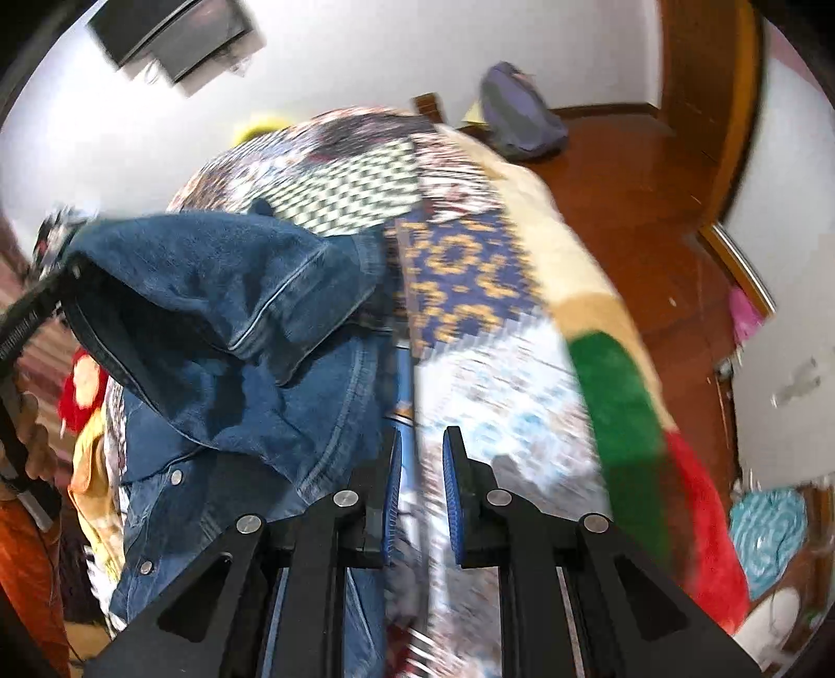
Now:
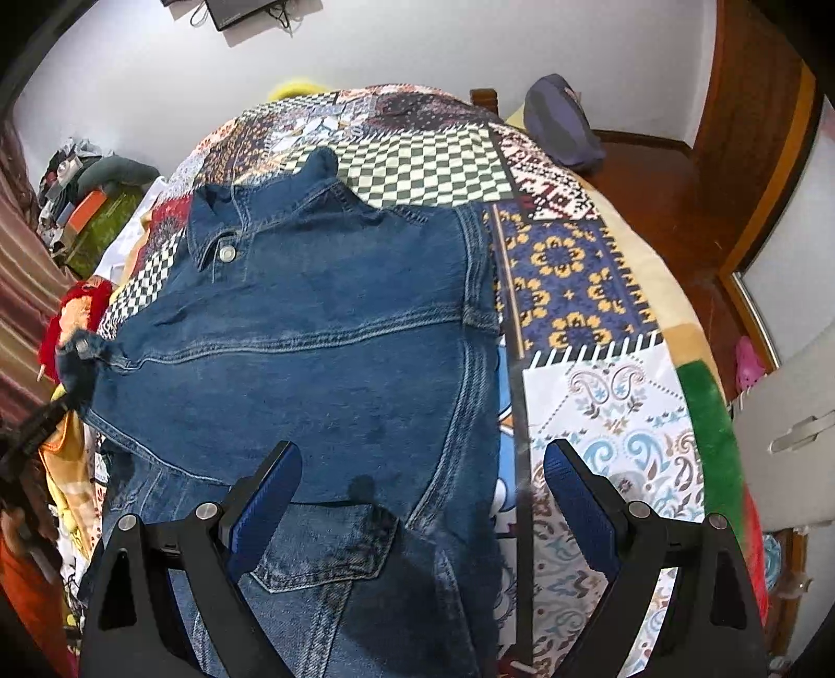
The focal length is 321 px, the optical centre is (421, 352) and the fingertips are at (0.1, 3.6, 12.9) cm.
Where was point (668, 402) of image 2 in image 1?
[555, 378]
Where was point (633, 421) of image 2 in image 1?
[519, 401]
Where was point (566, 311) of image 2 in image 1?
[457, 304]
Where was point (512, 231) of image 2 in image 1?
[414, 240]
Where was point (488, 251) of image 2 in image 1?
[388, 265]
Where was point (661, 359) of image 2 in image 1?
[550, 336]
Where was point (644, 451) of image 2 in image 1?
[529, 430]
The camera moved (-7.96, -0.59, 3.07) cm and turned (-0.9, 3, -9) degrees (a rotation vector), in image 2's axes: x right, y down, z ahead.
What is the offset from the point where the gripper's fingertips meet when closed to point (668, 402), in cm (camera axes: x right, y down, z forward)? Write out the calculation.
In image 1: (555, 378)
Lens distortion: too large to triangulate
Estimated depth ≈ 14.6 cm
Right of the camera ≈ 14.5 cm
Down from the camera ≈ 3.0 cm
From the fingertips = (right, down, depth) - fingertips = (14.5, 3.0, 14.6) - (0.1, 3.6, 12.9) = (14.4, -0.6, 1.7) cm
If I closed now, would that point be between the fingertips? no
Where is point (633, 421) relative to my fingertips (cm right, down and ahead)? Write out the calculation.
In image 1: (519, 401)
Lens distortion: too large to triangulate
Estimated depth ≈ 15.4 cm
Right of the camera ≈ 12.3 cm
Down from the camera ≈ 4.0 cm
From the fingertips = (right, down, depth) - fingertips = (12.3, 4.0, 15.4) - (0.1, 3.6, 12.9) = (12.2, 0.4, 2.5) cm
If I closed now, would that point be between the fingertips? no
